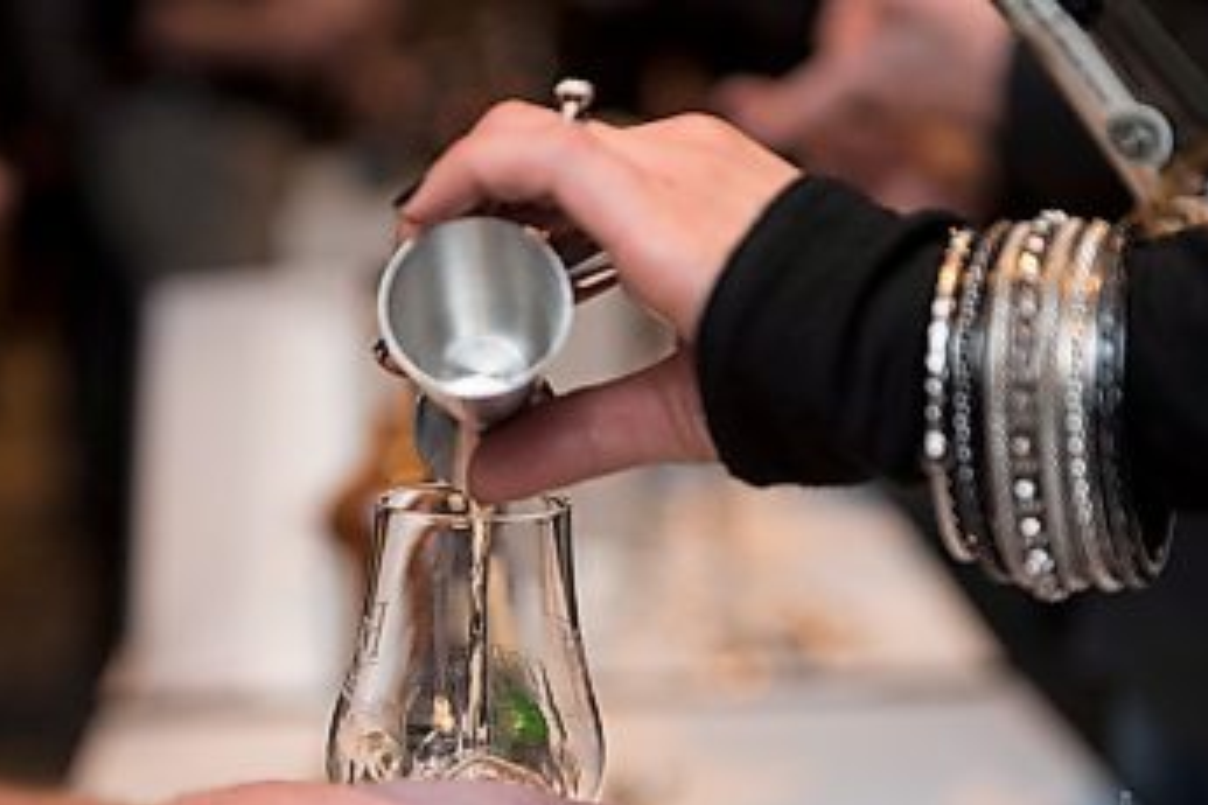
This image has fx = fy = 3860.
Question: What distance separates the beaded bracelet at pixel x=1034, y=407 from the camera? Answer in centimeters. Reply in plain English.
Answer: From where the picture was taken, the beaded bracelet at pixel x=1034, y=407 is about 71.5 cm away.

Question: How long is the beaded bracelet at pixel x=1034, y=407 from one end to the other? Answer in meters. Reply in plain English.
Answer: The estimate for the length of the beaded bracelet at pixel x=1034, y=407 is 0.070 m.

